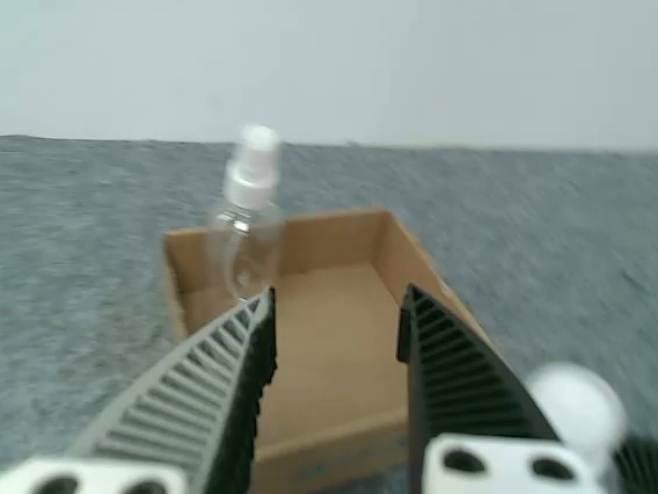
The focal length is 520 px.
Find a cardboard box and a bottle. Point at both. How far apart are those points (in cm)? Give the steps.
Cardboard box: at (333, 418), depth ≈ 30.2 cm
Bottle: at (246, 222), depth ≈ 27.7 cm
Difference in the image plane ≈ 12.2 cm
Depth difference = 30.2 - 27.7 = 2.5 cm
Distance = √(difference in the image plane² + depth difference²) = √(12.2² + 2.5²) = 12.5 cm
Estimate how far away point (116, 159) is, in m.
0.479
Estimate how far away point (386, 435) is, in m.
0.250
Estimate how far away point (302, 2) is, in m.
0.444
